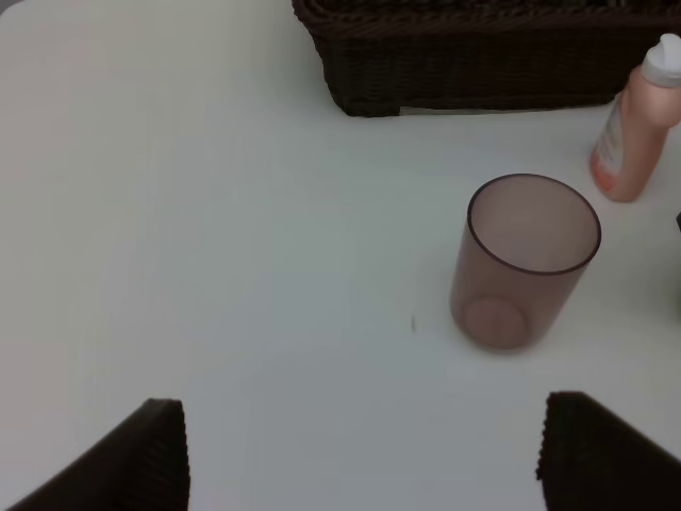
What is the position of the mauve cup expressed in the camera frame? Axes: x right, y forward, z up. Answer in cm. (10.7, 37.7, 1.1)
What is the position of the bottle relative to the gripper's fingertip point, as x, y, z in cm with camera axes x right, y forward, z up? (18.9, 29.5, 12.7)
